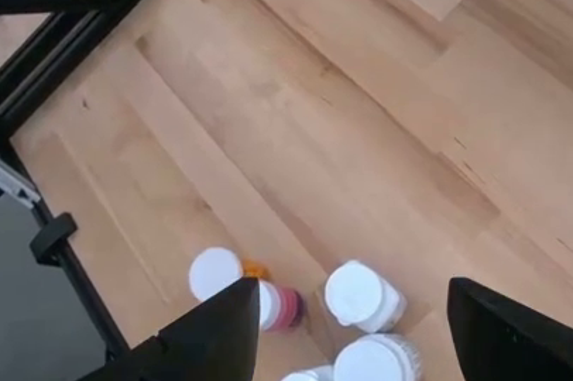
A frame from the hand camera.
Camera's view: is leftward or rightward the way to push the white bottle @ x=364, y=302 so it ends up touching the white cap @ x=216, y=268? Leftward.
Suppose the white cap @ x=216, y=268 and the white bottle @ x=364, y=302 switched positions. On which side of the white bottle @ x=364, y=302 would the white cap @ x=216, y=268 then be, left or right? Right.
